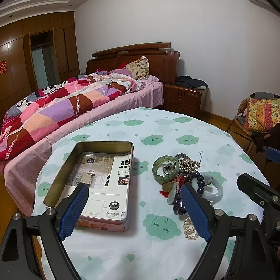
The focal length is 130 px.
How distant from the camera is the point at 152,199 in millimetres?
234

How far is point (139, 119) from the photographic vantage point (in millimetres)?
489

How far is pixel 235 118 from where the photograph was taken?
3.012 feet

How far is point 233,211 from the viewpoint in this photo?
17.9cm

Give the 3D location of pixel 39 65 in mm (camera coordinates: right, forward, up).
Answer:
(-2787, 2483, 2208)

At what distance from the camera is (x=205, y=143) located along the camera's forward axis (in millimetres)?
364

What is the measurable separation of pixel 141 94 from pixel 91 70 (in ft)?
5.976

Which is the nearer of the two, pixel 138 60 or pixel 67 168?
pixel 67 168

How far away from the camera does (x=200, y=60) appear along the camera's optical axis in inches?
58.07

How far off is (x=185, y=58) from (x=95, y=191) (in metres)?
2.007

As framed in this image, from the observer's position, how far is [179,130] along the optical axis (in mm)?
420

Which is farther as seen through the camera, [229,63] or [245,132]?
[229,63]

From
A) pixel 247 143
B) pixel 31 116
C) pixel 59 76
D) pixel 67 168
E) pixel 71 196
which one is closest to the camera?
pixel 71 196

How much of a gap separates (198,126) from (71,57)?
3.661 meters

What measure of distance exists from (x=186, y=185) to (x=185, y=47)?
2.040 metres

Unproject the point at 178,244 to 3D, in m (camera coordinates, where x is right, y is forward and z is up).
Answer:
(0.064, 0.154, -0.163)

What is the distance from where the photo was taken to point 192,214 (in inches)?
3.20
